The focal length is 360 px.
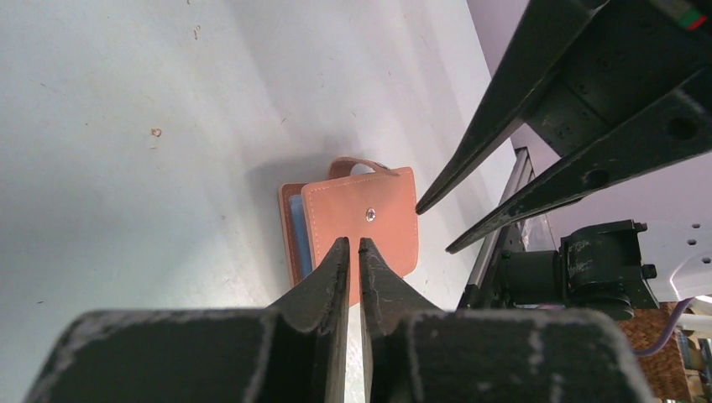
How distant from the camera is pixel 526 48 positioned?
13.2 centimetres

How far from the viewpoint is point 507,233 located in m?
0.470

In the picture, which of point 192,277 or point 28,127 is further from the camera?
point 192,277

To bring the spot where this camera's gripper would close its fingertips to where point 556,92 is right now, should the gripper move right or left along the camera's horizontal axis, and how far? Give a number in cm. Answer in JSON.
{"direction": "right", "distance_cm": 7.9}

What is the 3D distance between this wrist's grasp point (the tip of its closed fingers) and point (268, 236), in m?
0.061

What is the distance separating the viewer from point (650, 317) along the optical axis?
0.533m

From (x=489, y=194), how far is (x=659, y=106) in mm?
371

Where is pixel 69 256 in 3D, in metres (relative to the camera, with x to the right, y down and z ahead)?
(-0.100, 0.019, 0.124)

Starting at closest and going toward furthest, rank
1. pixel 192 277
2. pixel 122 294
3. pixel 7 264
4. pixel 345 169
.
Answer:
pixel 7 264 < pixel 122 294 < pixel 192 277 < pixel 345 169

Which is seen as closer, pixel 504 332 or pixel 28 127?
pixel 504 332

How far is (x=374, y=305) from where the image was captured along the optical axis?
8.0 centimetres

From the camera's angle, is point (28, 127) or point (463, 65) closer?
point (28, 127)

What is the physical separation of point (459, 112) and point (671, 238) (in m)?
0.242

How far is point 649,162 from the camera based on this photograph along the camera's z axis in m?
0.120

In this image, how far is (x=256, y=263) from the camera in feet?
0.598

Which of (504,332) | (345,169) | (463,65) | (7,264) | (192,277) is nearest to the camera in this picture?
(504,332)

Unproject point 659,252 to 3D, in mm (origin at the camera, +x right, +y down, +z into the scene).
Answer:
(277, 45, 328)

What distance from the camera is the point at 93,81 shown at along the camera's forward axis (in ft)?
0.452

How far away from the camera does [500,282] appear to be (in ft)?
1.379

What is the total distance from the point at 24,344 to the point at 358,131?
211 mm

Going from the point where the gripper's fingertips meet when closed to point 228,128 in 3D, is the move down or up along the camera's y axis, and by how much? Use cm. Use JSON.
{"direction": "up", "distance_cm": 5.5}

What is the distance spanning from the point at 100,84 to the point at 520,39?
0.161 m

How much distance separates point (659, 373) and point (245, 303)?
0.787 meters

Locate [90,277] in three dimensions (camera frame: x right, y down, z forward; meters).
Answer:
(-0.095, 0.027, 0.127)

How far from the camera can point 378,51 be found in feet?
1.004

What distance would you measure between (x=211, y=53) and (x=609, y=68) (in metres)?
0.172

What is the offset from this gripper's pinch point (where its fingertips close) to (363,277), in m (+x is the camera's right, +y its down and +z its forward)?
(0.003, 0.003, -0.049)
